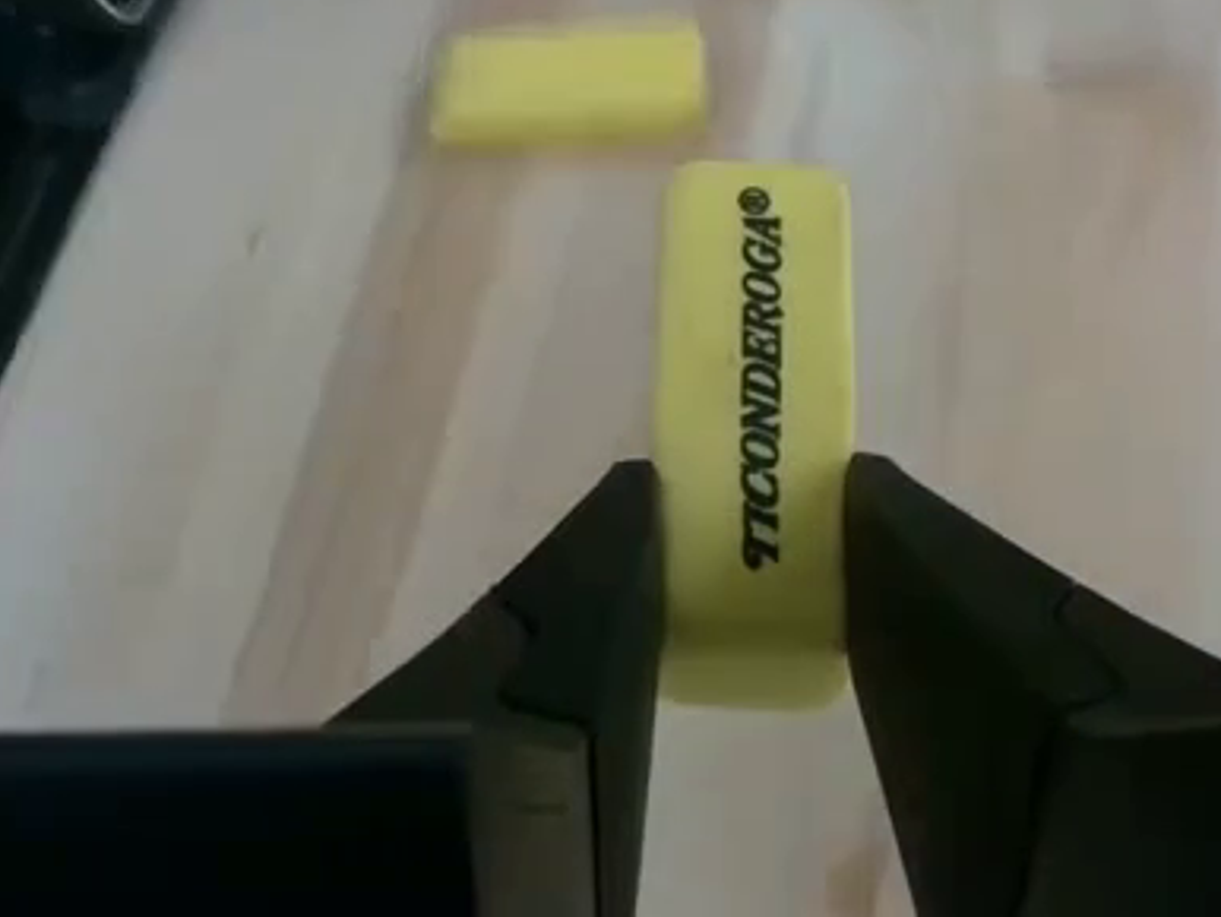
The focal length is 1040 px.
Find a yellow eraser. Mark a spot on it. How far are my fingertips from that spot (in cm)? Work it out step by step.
Where the fingertips would meet: at (769, 513), depth ≈ 10.9 cm
Yellow eraser: at (754, 390), depth ≈ 10.5 cm
Ahead = object depth - fingertip depth = 10.5 - 10.9 = -0.4 cm
Right of the fingertips ≈ -0.2 cm
Down from the fingertips ≈ -1.3 cm
Distance = √(ahead² + right² + down²) = √((-0.4)² + (-0.2)² + (-1.3)²) = 1.4 cm
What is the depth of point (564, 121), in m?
0.208
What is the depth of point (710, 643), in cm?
9.7
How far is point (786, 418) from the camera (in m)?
0.104
